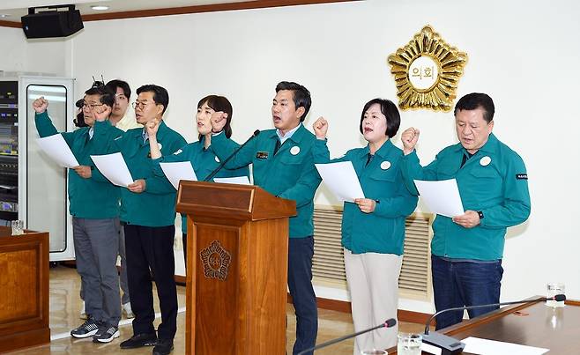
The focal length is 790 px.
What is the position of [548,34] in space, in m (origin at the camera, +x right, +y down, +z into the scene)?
(1.72, -0.95, 5.24)

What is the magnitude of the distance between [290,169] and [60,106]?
14.5 ft

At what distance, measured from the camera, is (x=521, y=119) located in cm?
537

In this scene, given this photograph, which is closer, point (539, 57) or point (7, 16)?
point (539, 57)

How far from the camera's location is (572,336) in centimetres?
251

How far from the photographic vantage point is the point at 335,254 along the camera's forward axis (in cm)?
634

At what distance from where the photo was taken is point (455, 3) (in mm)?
5598

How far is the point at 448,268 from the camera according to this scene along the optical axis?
3.61 m

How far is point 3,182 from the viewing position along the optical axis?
25.7 feet

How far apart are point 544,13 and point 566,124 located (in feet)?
2.48

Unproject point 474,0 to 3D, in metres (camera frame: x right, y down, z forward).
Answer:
(1.29, -1.24, 5.53)

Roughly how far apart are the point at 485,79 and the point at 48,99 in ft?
14.3

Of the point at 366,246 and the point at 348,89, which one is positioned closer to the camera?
the point at 366,246

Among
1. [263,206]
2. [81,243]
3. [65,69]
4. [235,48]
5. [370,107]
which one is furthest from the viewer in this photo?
[65,69]

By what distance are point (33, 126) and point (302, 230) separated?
14.3 ft

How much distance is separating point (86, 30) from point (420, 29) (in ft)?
12.2

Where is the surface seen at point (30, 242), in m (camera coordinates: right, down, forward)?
(-1.64, 0.41, 4.98)

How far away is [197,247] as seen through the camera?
3432 millimetres

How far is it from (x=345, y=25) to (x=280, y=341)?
3.32 metres

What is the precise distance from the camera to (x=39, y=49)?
8344mm

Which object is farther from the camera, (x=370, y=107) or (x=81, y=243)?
(x=81, y=243)

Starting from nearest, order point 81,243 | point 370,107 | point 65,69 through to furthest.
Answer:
point 370,107, point 81,243, point 65,69

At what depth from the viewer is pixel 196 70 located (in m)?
7.16
